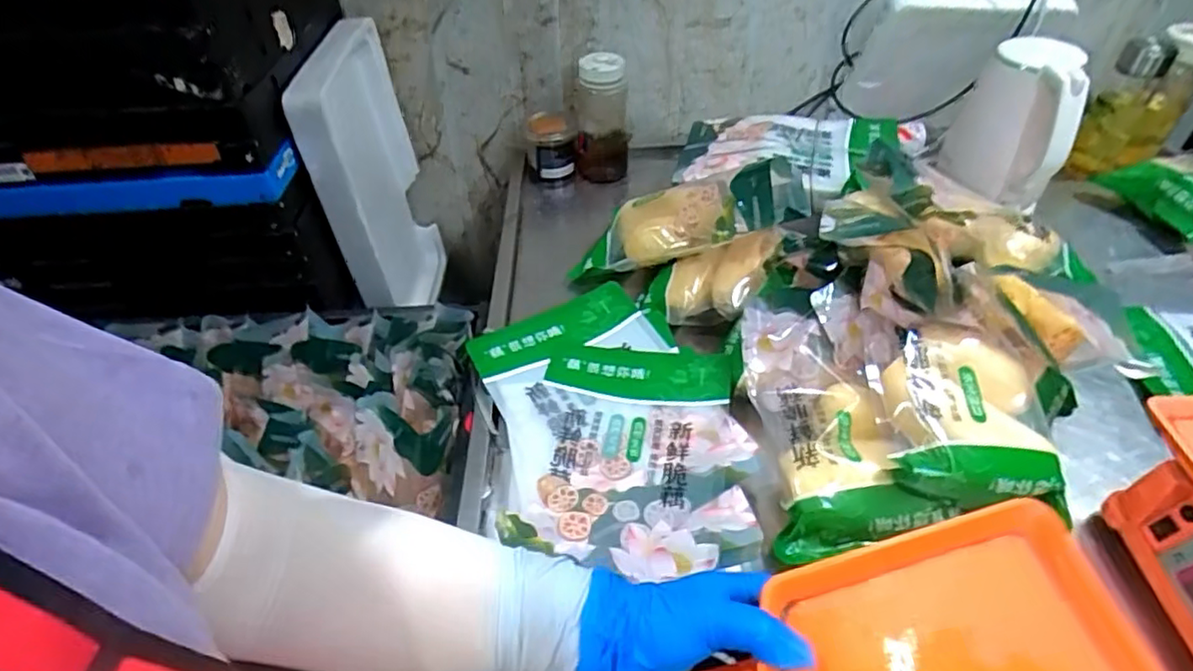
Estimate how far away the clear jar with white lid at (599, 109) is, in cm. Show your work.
Opposite edges: (602, 51), (603, 183)
Physical span: about 21.2 cm
Apparent span = sqrt((603 - 602)^2 + (183 - 51)^2) = 132 px
Focal length: about 640 px
Depth = focal length * physical span / apparent span = 640 * 21.2 / 132 = 102.8 cm
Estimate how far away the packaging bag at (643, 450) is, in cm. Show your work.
Opposite edges: (511, 463), (757, 463)
Physical span: about 24.2 cm
Apparent span = 757 - 511 = 246 px
Depth = focal length * physical span / apparent span = 640 * 24.2 / 246 = 63.0 cm
